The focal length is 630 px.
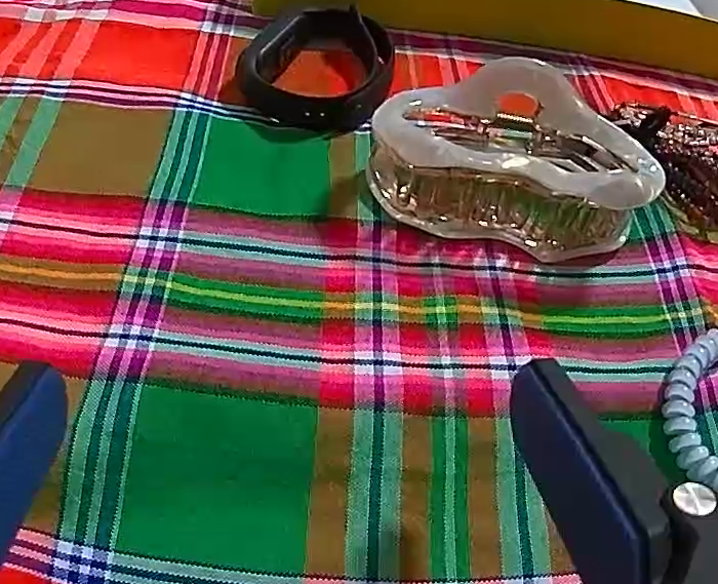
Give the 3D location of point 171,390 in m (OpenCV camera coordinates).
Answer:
(-0.046, 0.025, 0.151)

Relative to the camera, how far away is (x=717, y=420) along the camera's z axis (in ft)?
0.538

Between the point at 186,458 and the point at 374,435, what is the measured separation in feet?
0.148

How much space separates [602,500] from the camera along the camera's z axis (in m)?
0.083

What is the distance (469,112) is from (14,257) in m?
0.147

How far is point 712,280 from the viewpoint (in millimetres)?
196

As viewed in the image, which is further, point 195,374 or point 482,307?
point 482,307

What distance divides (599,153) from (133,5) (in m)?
0.204

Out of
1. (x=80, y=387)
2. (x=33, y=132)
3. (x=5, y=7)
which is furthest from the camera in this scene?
(x=5, y=7)

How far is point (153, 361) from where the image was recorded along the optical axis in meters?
0.155

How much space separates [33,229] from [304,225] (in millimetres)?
85

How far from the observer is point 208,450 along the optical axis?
144mm

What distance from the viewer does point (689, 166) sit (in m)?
0.219

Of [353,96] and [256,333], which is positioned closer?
[256,333]

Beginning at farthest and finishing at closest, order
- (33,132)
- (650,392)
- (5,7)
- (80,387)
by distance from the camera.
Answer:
(5,7) → (33,132) → (650,392) → (80,387)

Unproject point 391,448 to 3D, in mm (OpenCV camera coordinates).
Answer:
(8, 38, 151)

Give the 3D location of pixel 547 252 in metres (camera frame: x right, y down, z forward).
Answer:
(0.060, -0.011, 0.195)

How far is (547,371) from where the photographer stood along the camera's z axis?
0.109 meters

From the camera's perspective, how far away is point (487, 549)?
13.9cm

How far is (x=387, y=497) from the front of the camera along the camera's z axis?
5.68 inches

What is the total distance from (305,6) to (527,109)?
11.7 cm
